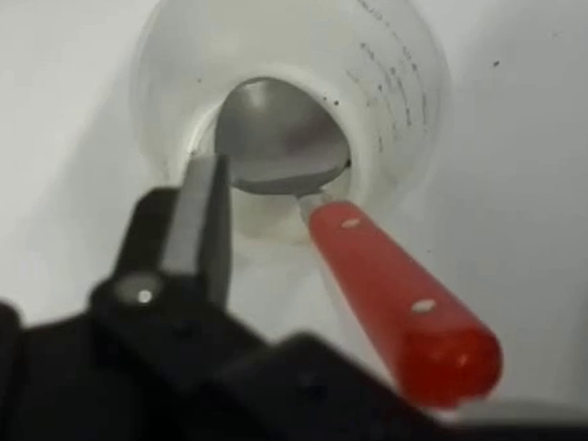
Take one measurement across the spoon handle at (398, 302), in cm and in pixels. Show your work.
Real size ≈ 1.7 cm
Endpoints: (361, 326), (437, 279)
Size in pixels = √((437 − 361)² + (326 − 279)²) = 89 px
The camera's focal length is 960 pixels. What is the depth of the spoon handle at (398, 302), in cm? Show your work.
Depth = focal length × real size / size in pixels = 960 × 1.7 / 89 = 18.3 cm
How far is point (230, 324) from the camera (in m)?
0.11
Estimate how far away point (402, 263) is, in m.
0.19
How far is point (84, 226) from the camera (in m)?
0.32
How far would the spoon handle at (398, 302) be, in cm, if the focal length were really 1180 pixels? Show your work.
Depth = focal length × real size / size in pixels = 1180 × 1.7 / 89 = 22.5 cm
